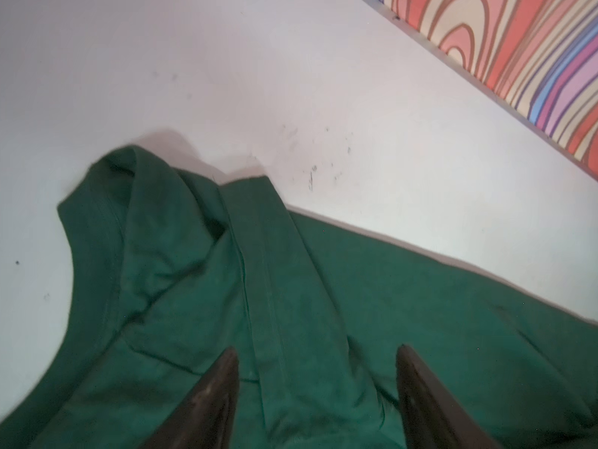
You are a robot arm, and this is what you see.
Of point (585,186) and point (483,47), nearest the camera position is point (483,47).
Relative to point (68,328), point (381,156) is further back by 86 mm.
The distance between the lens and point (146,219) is 179 mm.
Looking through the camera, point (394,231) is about 260 mm away.
